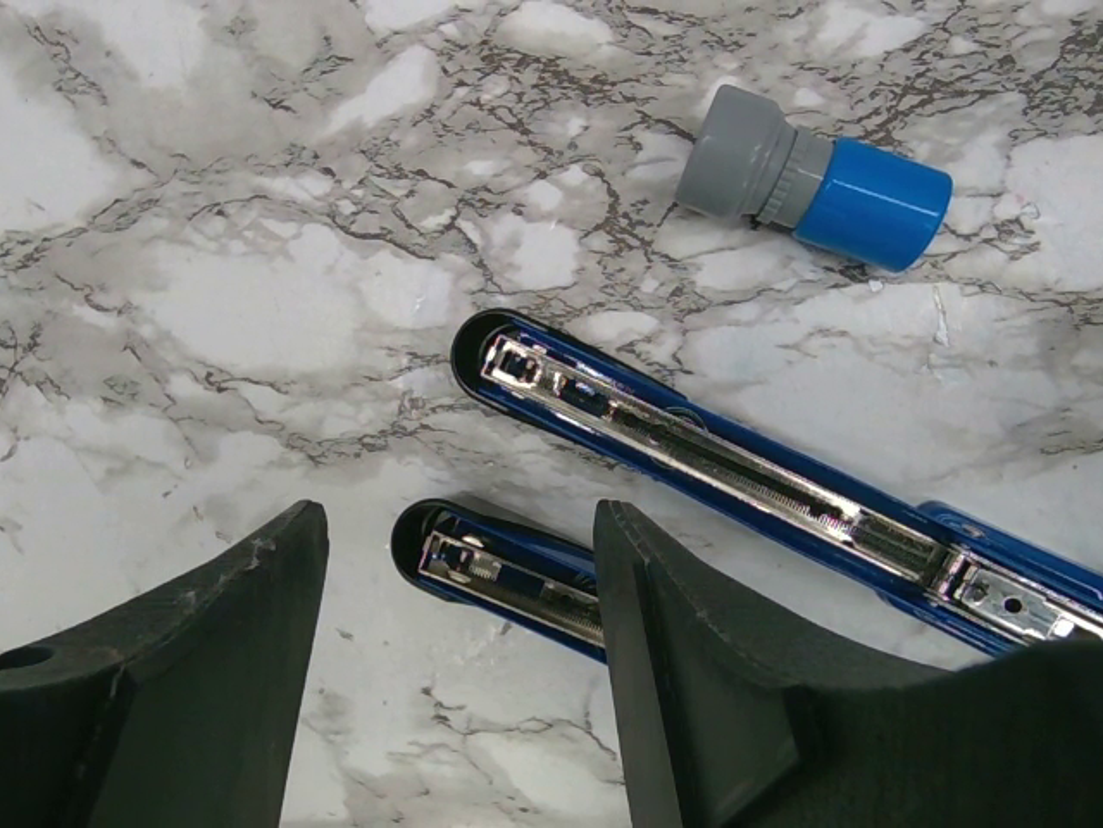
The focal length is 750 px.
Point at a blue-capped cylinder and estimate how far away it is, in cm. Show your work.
Pixel: (860, 199)
Edges: (696, 140), (933, 235)
Apparent size = sqrt((933 - 696)^2 + (235 - 140)^2) = 255 px
Real size ≈ 6.4 cm
Distance from the camera = focal length * real size / apparent size = 750 * 6.4 / 255 = 18.8 cm
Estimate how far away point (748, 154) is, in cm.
18.8
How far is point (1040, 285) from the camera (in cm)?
20.3
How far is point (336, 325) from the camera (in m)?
0.244
